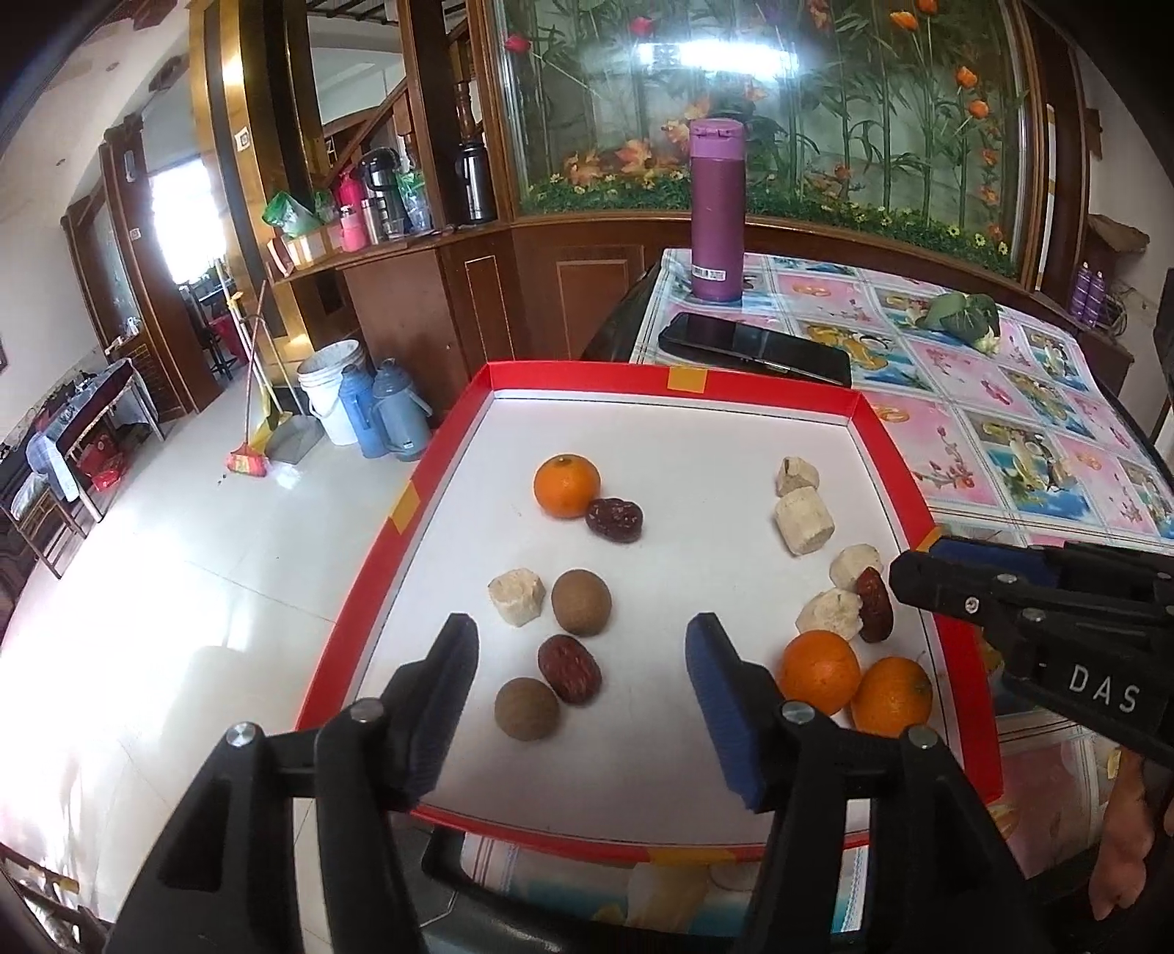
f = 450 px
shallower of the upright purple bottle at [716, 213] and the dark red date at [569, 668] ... the dark red date
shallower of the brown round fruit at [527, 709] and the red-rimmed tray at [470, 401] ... the brown round fruit
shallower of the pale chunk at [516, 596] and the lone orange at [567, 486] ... the pale chunk
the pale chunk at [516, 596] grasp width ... 0.021 m
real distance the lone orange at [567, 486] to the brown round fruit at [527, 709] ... 0.101 m
